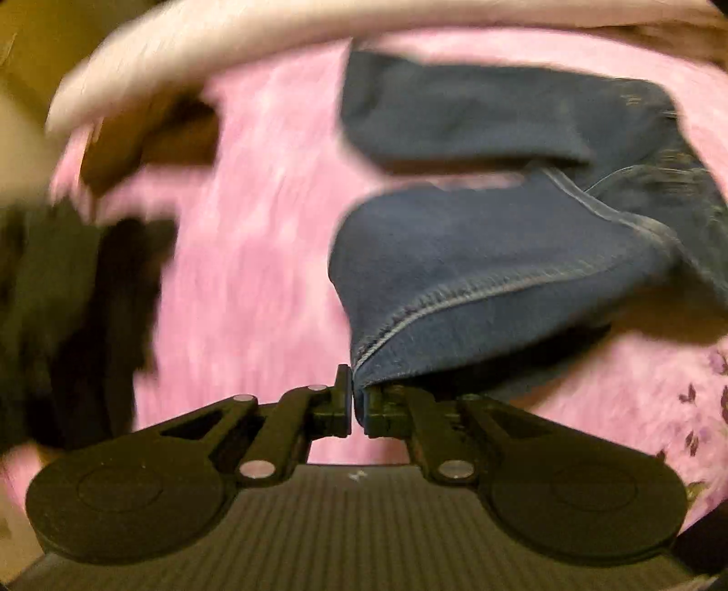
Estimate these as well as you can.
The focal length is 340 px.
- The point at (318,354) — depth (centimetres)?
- Estimated at 31.4 cm.
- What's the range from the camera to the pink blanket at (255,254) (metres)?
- Roughly 0.364 m.
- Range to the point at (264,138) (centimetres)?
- Close to 42.3 cm.
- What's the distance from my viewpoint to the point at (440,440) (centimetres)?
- Depth: 7.6 cm.
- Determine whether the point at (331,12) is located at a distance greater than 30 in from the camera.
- nope
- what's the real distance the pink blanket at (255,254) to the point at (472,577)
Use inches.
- roughly 14.5 in
